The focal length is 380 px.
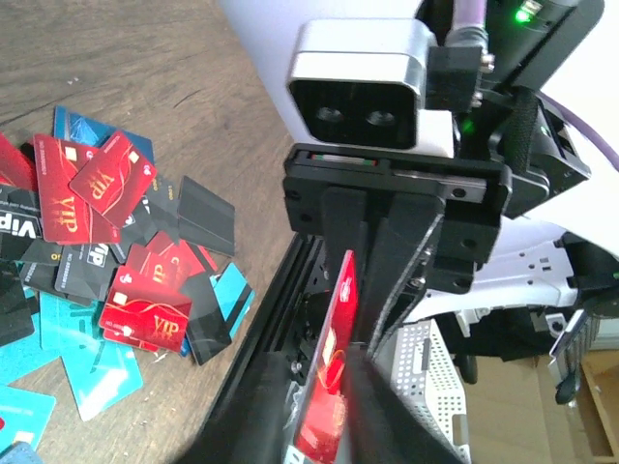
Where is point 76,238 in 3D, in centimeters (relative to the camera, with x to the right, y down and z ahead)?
(-18.6, 0.2, 29.6)

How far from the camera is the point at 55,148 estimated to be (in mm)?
298

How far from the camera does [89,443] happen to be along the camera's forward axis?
275 millimetres

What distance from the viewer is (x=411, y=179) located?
0.160 meters

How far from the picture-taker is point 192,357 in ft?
1.234

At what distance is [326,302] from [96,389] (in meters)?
0.319

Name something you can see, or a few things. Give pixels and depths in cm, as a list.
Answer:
- red card [336, 329]: 10.9 cm

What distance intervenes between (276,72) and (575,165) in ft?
1.849

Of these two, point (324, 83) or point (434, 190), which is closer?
point (324, 83)

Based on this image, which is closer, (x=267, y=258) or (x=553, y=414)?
(x=267, y=258)

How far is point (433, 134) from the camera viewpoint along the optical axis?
16.6cm

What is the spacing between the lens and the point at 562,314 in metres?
0.815

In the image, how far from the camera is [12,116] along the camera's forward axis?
0.939 feet

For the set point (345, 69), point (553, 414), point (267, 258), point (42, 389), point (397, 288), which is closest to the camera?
point (345, 69)

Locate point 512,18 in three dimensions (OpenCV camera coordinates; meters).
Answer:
(0.087, -0.095, 0.164)

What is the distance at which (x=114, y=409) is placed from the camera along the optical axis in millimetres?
297

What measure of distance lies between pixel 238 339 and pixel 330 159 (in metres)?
0.320

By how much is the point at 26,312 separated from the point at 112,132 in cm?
18.1
